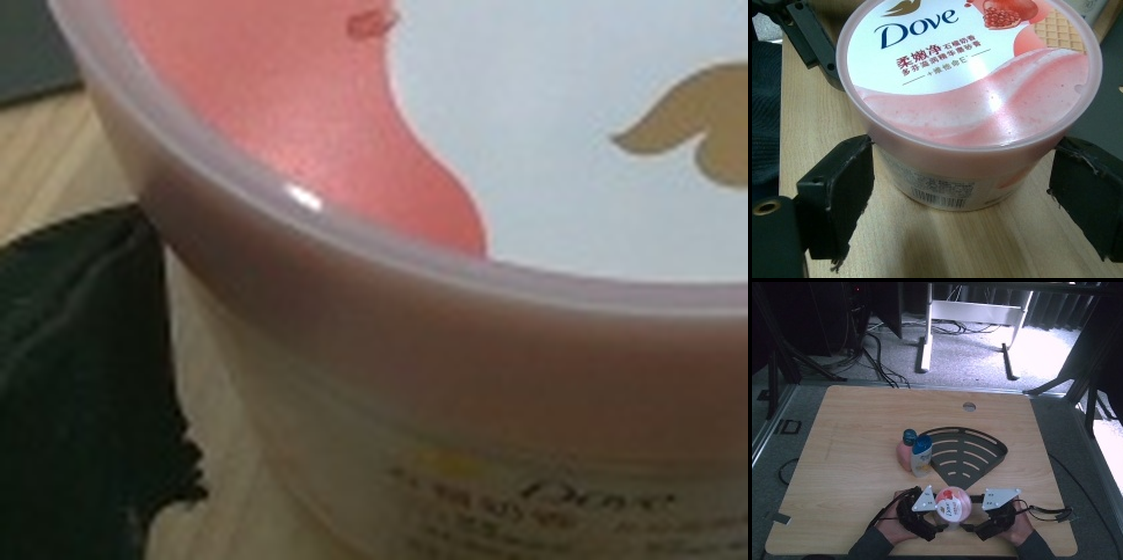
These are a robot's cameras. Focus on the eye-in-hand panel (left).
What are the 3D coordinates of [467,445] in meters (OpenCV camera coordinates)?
(0.006, 0.011, 0.076)

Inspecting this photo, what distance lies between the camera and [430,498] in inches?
3.43

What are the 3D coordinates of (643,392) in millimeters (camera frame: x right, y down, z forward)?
(16, 6, 65)

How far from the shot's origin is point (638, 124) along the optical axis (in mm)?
65

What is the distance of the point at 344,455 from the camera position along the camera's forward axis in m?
0.09

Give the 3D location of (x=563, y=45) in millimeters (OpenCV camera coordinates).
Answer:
(11, -14, 68)

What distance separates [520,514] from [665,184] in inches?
1.21

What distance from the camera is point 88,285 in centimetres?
8.3

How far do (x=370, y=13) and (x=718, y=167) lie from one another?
0.076ft

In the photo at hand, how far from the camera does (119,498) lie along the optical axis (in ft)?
0.29

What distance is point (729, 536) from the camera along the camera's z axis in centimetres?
8.4

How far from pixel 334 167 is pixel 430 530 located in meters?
0.04

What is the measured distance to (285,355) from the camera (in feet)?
0.26

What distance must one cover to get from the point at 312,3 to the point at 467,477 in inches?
1.32

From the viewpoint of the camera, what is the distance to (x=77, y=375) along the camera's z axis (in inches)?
3.17

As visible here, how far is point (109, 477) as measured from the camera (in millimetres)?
85
